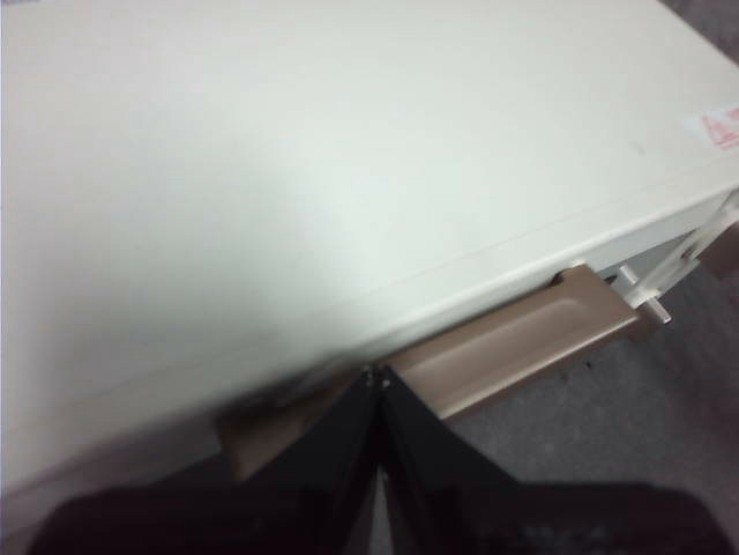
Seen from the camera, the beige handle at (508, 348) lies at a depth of 16.2 cm.
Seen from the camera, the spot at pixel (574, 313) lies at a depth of 17.3 cm.
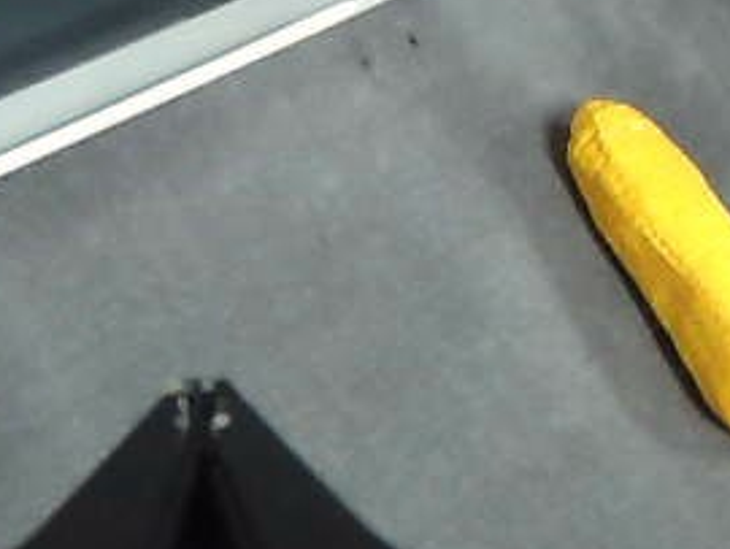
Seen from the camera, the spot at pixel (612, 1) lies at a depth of 50.8 cm.
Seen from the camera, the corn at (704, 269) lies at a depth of 42.4 cm.
